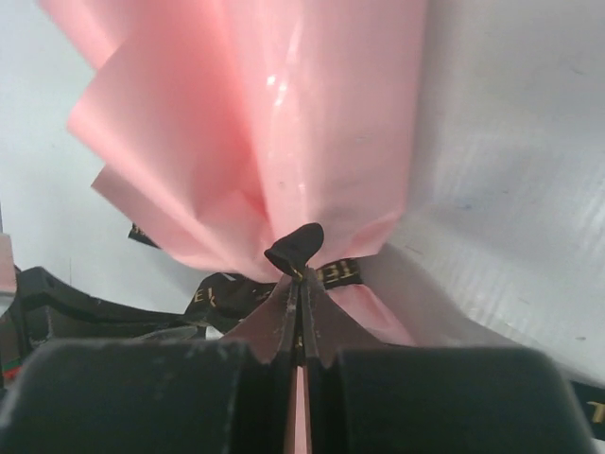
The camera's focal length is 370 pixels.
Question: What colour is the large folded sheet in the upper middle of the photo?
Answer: pink

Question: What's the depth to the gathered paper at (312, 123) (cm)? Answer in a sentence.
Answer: The range from the camera to the gathered paper at (312, 123) is 13.8 centimetres.

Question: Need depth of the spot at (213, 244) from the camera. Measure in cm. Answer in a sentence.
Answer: From the viewpoint of this photo, the spot at (213, 244) is 17.3 centimetres away.

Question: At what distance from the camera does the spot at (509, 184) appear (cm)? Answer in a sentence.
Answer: Relative to the camera, the spot at (509, 184) sits at a depth of 17.0 centimetres.

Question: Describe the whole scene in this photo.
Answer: A sheet of glossy pink paper or similar wrapping is gathered into folds on a pale surface, with a black ribbon bearing gold lettering around its narrow part. A dark gripper reaches in from the bottom edge, and another black device reaches in from the left.

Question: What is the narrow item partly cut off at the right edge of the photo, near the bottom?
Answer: a ribbon with lettering

